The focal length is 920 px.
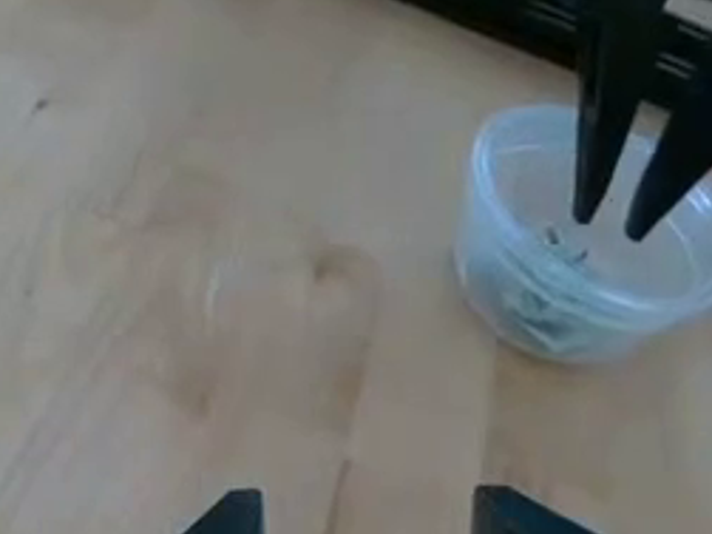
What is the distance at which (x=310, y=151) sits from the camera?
0.399 meters

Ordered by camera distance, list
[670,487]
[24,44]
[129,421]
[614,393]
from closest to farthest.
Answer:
[129,421] < [670,487] < [614,393] < [24,44]

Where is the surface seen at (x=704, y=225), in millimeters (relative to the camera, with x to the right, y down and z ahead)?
(130, -14, 360)

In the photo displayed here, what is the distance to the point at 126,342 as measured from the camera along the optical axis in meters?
0.298

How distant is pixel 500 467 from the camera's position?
1.031 ft

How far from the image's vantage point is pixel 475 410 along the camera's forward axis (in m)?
0.328

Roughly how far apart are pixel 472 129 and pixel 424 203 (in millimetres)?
68

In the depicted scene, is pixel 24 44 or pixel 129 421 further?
pixel 24 44

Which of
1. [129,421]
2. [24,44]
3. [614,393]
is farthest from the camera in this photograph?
[24,44]

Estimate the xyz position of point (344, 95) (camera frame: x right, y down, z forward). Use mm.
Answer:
(-6, -79, 437)

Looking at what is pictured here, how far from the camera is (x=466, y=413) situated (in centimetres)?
32.6

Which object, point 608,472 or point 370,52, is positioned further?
point 370,52

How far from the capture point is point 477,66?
492 mm

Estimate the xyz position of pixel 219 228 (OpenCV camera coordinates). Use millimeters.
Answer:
(-52, -14, 349)

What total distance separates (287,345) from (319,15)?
0.219 m

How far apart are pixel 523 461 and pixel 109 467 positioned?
14.3 centimetres

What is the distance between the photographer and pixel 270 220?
14.26 inches

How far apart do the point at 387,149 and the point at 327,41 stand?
7.9 cm

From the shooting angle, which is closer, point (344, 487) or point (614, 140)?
point (344, 487)

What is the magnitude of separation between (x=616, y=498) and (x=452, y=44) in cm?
26.8

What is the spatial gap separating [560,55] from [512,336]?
22.0 cm

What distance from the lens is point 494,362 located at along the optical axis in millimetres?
349

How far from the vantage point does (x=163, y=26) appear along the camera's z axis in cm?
42.6
